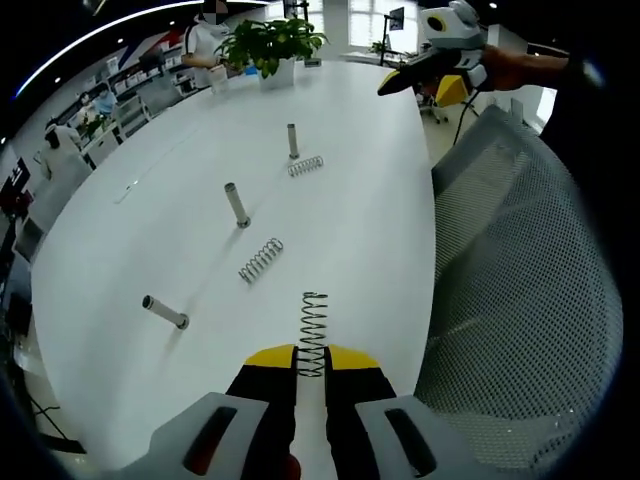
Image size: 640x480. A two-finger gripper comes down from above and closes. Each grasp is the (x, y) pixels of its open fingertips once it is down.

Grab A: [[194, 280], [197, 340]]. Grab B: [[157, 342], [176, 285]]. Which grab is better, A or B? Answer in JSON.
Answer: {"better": "B", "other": "misses"}

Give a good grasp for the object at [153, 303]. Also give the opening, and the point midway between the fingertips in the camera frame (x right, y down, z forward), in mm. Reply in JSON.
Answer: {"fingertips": [[164, 297], [171, 331]], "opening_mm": 36, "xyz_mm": [-133, 58, 151]}

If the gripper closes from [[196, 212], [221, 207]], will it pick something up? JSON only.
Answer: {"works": false, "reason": "misses"}

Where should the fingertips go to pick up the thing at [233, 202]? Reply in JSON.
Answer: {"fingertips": [[218, 210], [258, 202]]}

